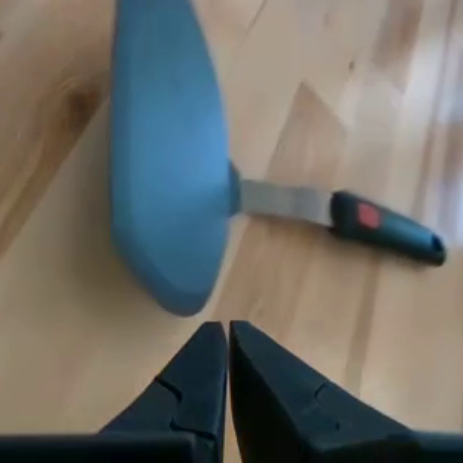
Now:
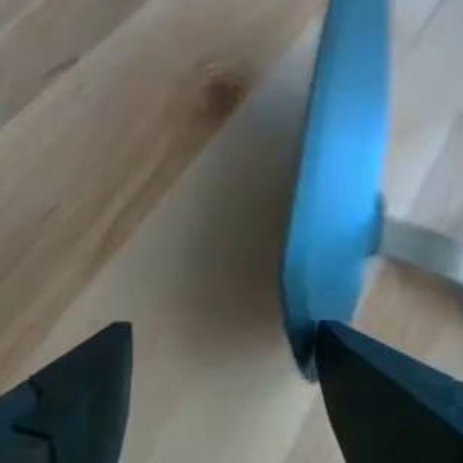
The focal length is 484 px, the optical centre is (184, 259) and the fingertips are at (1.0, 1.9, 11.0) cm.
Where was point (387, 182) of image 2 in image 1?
[236, 152]
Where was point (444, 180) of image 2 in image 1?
[298, 139]
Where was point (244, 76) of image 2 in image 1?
[98, 85]
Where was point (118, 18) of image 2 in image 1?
out of view
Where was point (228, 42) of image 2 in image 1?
[77, 60]
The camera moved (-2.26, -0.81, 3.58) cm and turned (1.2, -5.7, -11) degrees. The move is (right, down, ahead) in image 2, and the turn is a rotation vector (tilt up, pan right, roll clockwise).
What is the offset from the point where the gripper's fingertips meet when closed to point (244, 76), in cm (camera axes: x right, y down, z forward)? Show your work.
Same point in image 1: (98, 85)
Lens distortion: small
Corrected for the turn = (98, 85) rotated by (-1.2, 5.7, 11) degrees = (180, 89)
Disparity in x = 180 - 244 = -64 px
Pixels from centre = 180 - 184 = -4 px
Depth = (focal length * move right - pixels from centre * move ahead) / disparity = (484 * (-2.26) - (-4) * 3.58) / (-64) = (-1093.84 - (-14.32)) / (-64) = -1079.52 / (-64) = 16.9 cm
Right of the camera = (x - centre x) * depth / focal length = (244 - 184) * 16.9 / 484 = 2.1 cm
Down from the camera = (y - centre y) * depth / focal length = (76 - 259) * 16.9 / 484 = -6.4 cm
From the fingertips = (right, down, depth) - fingertips = (2.1, -6.4, 16.9) - (1.0, 1.9, 11.0) = (1.1, -8.3, 5.9) cm
Is that point where the fingertips would close? no
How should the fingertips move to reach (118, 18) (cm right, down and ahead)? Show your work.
Same point in image 1: out of view, so can't triangulate
Estimated depth ≈ 14.1 cm
Right of the camera = (x - centre x) * depth / focal length = (118 - 184) * 14.1 / 484 = -1.9 cm
Down from the camera = (y - centre y) * depth / focal length = (18 - 259) * 14.1 / 484 = -7.0 cm
From the fingertips = (right, down, depth) - fingertips = (-1.9, -7.0, 14.1) - (1.0, 1.9, 11.0) = (-2.9, -8.9, 3.1) cm
Is that point where the fingertips would close? no
